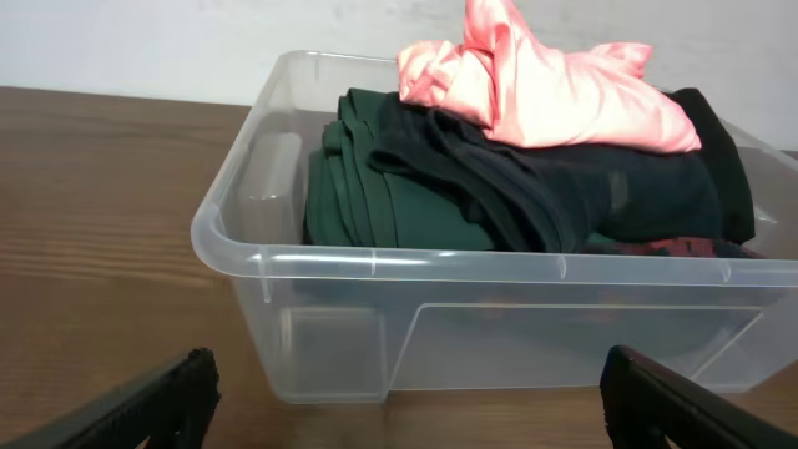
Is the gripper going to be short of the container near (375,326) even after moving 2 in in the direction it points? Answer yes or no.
Yes
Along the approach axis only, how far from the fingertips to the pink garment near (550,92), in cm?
Still 17.8 cm.
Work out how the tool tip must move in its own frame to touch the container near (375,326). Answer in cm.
Measured from the fingertips in the gripper's frame, the container near (375,326) lies 1.2 cm to the left, 6.0 cm down and 8.6 cm forward.
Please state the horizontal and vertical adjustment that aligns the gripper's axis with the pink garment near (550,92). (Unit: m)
Shift 0.089 m to the right and 0.038 m up.
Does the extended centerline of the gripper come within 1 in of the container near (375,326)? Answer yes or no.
No
